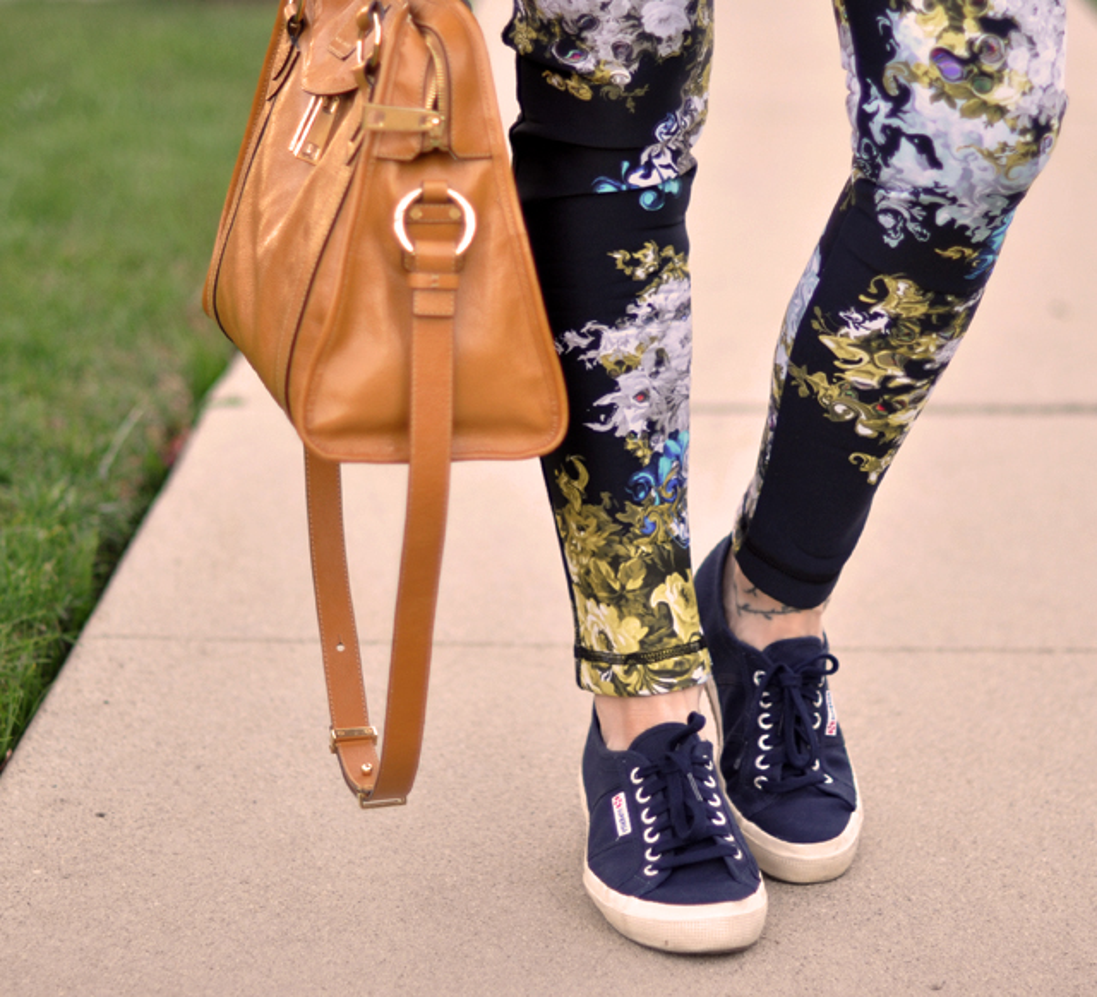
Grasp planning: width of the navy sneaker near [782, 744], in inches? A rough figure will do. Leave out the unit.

3

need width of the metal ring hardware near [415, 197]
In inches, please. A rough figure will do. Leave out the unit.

2

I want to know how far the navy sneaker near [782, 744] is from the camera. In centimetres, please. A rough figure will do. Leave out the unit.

136

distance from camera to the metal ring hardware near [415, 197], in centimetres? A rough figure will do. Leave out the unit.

111

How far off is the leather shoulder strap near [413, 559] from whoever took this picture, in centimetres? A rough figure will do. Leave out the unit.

114

